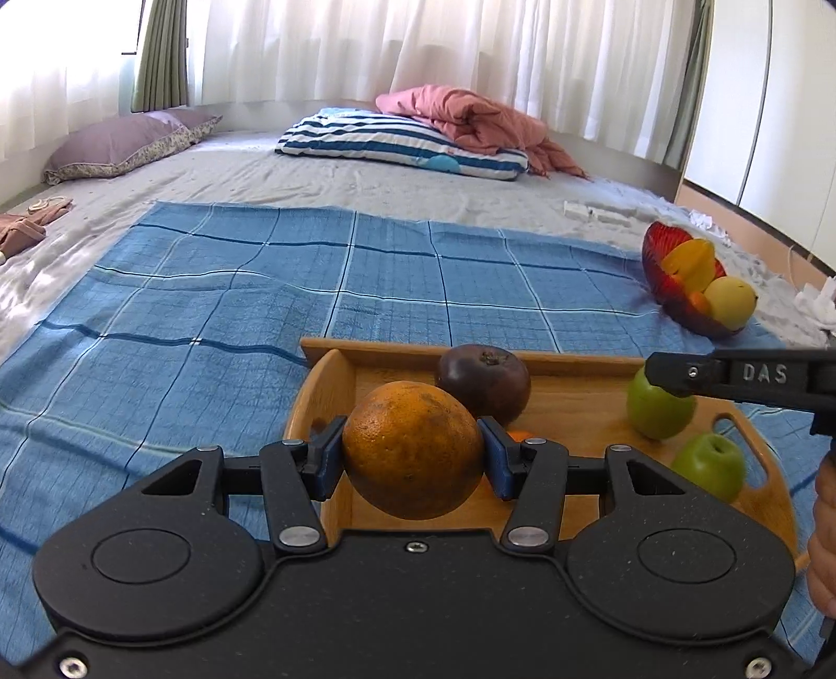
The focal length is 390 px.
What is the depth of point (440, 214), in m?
0.66
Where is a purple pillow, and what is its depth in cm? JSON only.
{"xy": [124, 147], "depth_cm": 78.8}
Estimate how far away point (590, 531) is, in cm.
5.8
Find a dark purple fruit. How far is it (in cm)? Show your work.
Location: (484, 380)
Endpoints: (437, 366), (529, 396)
Size in pixels = √((529 − 437)² + (396 − 366)²) = 97 px
True size ≈ 6.3 cm
Depth = focal length × true size ÷ size in pixels = 390 × 6.3 ÷ 97 = 25.3 cm
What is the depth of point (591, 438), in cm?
25.9
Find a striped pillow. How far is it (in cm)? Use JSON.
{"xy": [397, 141], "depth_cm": 95.5}
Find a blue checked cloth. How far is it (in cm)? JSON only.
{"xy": [262, 292], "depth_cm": 34.0}
